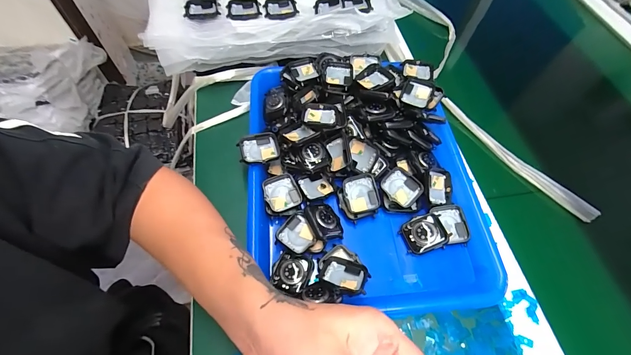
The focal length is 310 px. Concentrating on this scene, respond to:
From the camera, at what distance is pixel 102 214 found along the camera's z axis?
279 millimetres

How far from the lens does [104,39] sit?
1.234 m

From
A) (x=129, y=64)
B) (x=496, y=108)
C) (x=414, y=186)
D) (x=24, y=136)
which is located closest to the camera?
(x=24, y=136)

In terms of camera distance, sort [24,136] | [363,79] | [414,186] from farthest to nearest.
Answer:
[363,79] → [414,186] → [24,136]

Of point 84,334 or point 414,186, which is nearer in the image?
point 84,334

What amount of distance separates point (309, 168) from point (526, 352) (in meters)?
0.276

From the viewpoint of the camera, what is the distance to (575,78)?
1766mm

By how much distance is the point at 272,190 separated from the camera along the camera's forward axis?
0.354 meters

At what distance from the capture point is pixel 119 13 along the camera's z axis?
134.6cm

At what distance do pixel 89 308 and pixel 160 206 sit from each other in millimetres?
112

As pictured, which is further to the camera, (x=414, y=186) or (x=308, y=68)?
(x=308, y=68)

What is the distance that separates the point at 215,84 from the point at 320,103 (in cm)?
17.4

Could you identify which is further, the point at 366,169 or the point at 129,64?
the point at 129,64

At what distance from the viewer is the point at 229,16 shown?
1.404 ft

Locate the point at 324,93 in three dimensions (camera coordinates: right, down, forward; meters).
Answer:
(0.011, -0.106, 0.385)

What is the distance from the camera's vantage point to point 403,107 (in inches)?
15.20

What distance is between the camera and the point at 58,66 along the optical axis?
93.5cm

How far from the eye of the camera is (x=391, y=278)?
12.43 inches

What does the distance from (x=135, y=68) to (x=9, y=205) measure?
1505mm

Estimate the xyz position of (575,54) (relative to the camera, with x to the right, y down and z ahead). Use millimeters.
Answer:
(1415, -669, 1662)

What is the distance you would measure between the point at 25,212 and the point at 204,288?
0.487 ft

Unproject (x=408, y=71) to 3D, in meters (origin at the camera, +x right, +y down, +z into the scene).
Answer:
(0.132, -0.150, 0.433)

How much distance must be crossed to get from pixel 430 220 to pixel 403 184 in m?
0.051
